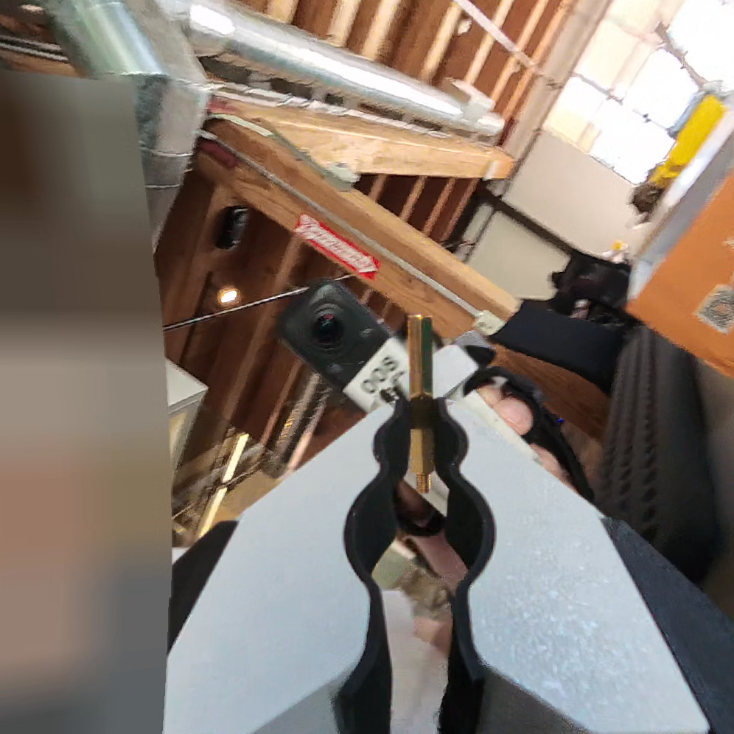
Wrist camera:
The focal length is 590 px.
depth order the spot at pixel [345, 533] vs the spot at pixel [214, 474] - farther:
The spot at pixel [214, 474]
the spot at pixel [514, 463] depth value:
0.10m
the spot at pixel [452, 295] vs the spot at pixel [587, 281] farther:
The spot at pixel [587, 281]
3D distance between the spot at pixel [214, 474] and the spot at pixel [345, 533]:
5.16m
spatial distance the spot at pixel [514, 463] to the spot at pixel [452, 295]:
2.72m
